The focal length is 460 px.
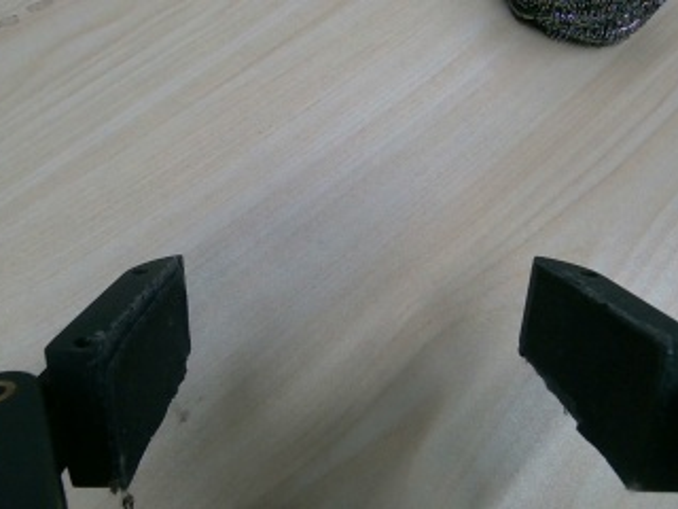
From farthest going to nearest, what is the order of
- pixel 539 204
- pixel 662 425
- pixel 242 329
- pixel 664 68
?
pixel 664 68 > pixel 539 204 > pixel 242 329 > pixel 662 425

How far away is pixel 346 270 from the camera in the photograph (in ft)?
0.443

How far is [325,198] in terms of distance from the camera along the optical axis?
0.469 ft

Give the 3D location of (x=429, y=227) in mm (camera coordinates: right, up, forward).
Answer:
(27, 8, 142)

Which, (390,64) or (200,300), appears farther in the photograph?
(390,64)

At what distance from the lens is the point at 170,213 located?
13.8cm

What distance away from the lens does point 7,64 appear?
154 millimetres

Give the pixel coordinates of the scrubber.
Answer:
(587,20)

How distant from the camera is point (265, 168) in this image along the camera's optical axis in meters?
0.146

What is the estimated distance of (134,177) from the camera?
0.465 feet

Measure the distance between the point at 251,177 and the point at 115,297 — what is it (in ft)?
0.252

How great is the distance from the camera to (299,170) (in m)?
0.146

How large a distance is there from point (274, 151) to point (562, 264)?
92 millimetres

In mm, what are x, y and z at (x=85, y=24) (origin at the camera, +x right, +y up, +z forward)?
(-93, 85, 162)

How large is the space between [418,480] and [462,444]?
1.5cm

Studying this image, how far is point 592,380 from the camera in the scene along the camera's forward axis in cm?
8.0

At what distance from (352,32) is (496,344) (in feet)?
0.393

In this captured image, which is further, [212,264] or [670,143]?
[670,143]
